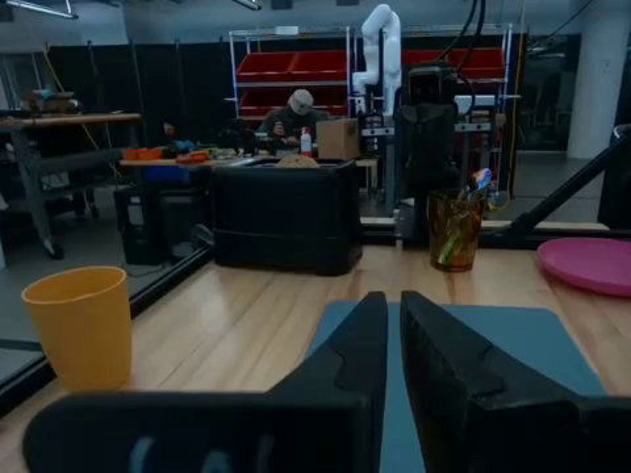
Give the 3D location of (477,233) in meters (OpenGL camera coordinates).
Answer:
(0.247, 0.005, -0.625)

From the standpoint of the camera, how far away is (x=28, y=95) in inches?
144.29

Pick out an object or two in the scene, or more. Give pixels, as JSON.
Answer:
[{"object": "brownish glass", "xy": [454, 230]}]

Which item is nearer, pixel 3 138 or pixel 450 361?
pixel 450 361

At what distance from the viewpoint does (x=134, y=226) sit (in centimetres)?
314.0

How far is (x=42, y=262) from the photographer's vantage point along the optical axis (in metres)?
3.346

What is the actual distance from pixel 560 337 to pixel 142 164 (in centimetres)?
314.8

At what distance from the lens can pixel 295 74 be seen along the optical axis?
13.933ft

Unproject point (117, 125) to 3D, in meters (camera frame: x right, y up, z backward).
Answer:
(-1.784, 1.010, -4.073)

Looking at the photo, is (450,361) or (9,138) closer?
(450,361)

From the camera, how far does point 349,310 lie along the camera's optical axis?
0.533m

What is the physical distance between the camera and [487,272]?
0.628m

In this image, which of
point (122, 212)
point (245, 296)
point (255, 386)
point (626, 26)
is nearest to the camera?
point (255, 386)

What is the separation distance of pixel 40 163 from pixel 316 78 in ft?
7.995

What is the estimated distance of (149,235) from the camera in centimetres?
309.7

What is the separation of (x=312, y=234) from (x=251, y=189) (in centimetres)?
11.5

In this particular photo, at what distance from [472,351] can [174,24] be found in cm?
544.1

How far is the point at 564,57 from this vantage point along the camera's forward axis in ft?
13.640
